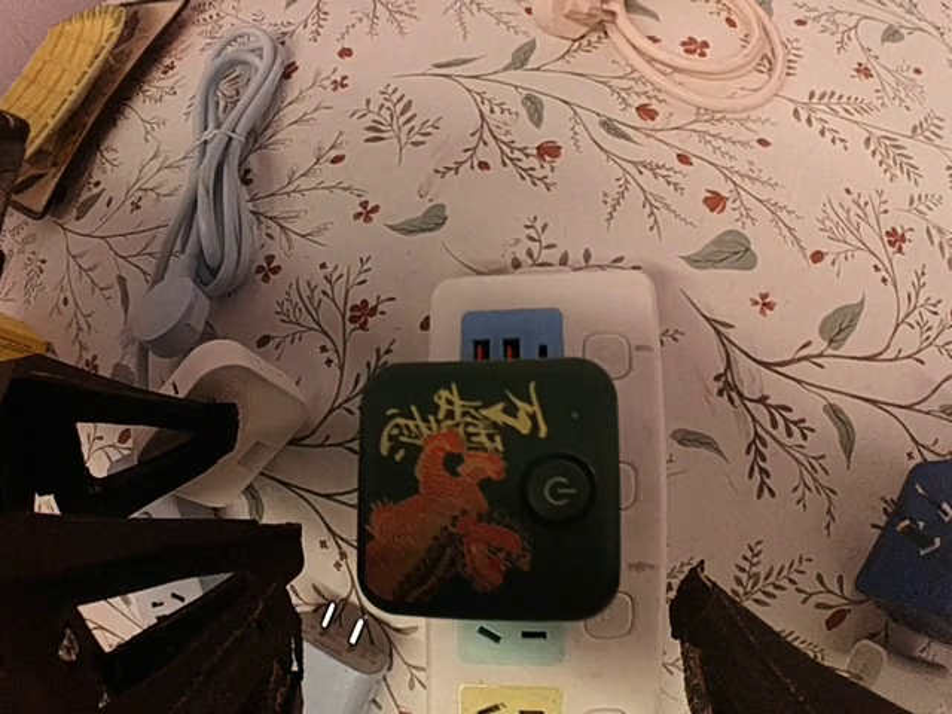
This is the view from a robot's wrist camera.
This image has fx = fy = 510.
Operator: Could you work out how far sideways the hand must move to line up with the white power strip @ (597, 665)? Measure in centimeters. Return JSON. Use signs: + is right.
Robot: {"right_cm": 3.6}
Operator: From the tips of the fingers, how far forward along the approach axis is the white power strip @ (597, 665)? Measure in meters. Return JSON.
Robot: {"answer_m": 0.020}
